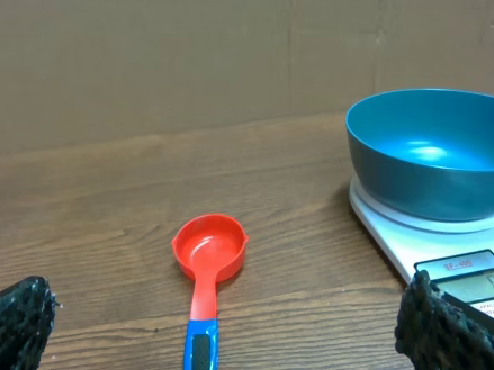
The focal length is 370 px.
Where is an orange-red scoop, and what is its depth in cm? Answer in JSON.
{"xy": [212, 238], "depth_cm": 34.6}
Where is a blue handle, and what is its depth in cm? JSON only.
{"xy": [201, 336], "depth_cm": 25.7}
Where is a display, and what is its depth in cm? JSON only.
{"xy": [482, 286], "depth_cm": 27.0}
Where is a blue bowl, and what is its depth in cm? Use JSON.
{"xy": [454, 150], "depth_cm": 38.4}
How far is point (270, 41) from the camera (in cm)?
57.2
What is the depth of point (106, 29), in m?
0.537
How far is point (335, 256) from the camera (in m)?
0.335
